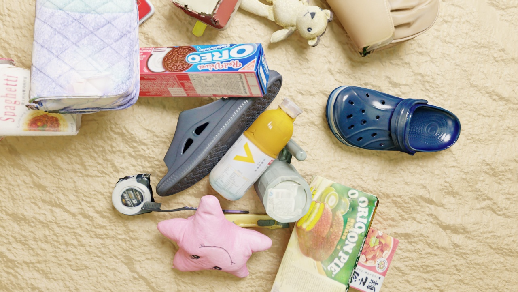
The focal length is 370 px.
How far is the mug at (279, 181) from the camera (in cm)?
62.0
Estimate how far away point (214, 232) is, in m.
0.602
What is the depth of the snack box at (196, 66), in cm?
54.7
